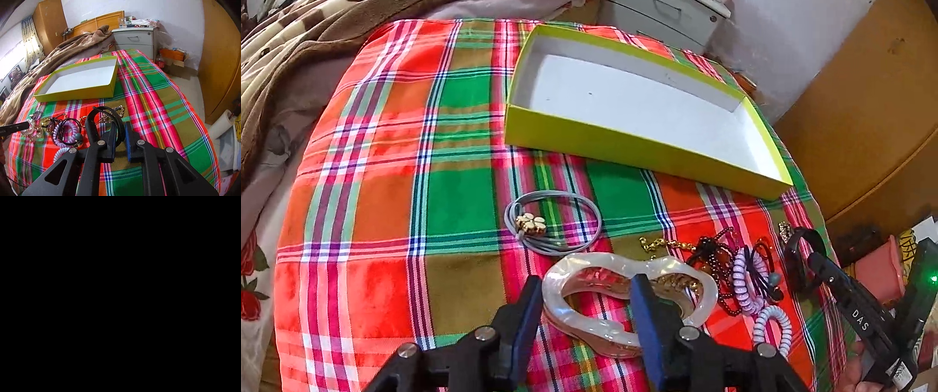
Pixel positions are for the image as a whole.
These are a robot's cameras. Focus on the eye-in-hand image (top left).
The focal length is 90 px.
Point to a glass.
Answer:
(122, 23)

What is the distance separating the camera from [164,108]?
152mm

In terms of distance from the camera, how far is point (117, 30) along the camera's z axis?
69.4cm

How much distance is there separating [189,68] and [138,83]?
4.241 feet

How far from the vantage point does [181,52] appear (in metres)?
0.762

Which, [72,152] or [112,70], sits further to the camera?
[112,70]

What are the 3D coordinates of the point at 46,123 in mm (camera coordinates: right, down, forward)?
(-178, 55, 170)

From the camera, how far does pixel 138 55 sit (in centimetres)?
31.9

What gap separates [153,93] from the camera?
0.595 feet

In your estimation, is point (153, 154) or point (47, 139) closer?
point (153, 154)

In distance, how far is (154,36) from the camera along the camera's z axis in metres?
0.637

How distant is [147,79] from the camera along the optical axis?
0.212 metres

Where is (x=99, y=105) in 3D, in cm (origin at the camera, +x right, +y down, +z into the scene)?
(-4.1, 0.8, 18.2)

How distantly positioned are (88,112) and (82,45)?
109.1cm

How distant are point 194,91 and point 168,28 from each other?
82.4cm

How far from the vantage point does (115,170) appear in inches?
3.92

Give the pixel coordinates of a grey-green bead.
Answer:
(79,136)

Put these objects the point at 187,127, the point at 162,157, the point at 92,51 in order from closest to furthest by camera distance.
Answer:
the point at 162,157, the point at 187,127, the point at 92,51

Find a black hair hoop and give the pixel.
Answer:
[108,119]

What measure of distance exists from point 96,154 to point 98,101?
0.452ft
